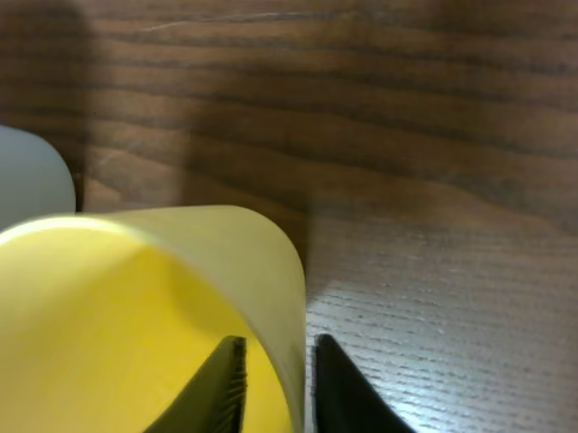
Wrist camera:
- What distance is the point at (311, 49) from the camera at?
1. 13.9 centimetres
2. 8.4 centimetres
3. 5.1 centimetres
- 1
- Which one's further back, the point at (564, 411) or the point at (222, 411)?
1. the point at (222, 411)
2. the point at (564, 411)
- 2
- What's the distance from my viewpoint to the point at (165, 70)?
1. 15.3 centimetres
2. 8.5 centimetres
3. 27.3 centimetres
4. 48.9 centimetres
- 1
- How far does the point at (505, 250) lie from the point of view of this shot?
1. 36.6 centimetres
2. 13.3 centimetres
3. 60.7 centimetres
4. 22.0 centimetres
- 2
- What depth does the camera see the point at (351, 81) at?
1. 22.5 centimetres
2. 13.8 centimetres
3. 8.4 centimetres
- 2
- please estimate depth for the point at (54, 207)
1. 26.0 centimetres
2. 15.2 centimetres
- 2
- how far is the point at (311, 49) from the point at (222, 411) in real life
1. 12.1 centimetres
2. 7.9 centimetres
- 1
